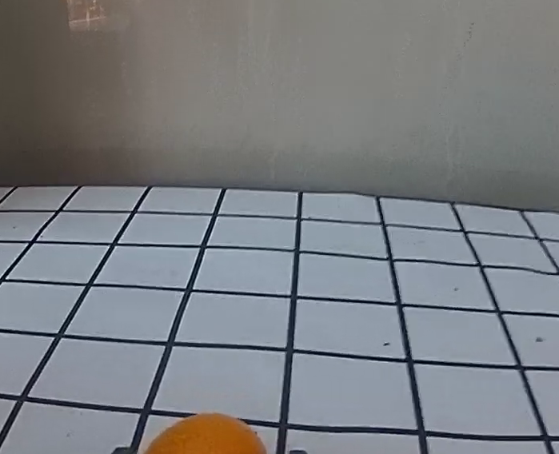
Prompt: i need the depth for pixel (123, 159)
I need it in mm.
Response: about 397mm

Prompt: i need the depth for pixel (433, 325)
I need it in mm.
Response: about 245mm

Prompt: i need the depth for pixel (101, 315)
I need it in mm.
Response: about 243mm

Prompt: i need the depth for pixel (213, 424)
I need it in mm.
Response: about 133mm

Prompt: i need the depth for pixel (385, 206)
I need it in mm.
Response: about 353mm

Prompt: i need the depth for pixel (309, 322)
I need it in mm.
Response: about 243mm

